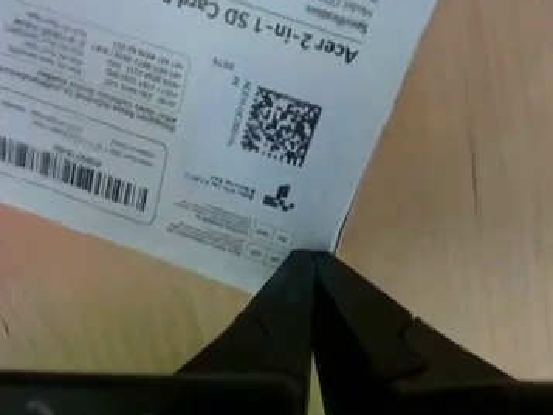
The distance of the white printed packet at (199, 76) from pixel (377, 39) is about 3.4 centimeters.
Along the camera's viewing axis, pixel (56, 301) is 14.3 centimeters out.
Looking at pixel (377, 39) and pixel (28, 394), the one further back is pixel (377, 39).
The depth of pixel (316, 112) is 9.4 centimeters.
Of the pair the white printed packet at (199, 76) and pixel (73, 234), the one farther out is pixel (73, 234).
